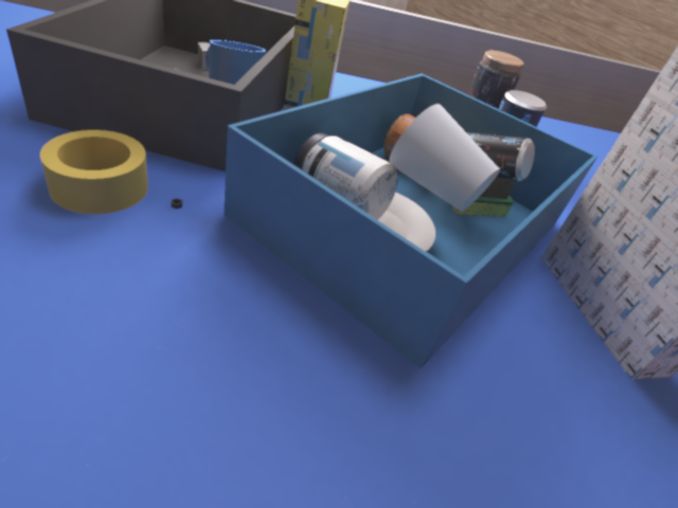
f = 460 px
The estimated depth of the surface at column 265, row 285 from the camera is 49.5 cm.
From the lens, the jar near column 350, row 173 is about 52.3 cm away.
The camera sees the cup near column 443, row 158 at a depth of 50.0 cm.
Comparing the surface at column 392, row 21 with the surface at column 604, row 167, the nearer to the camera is the surface at column 604, row 167.
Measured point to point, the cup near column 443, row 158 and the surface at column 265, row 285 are 23.7 cm apart.
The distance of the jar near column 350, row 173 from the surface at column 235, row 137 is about 13.1 cm.
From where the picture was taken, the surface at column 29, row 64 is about 59.1 cm away.
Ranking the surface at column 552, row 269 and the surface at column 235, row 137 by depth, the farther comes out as the surface at column 552, row 269.
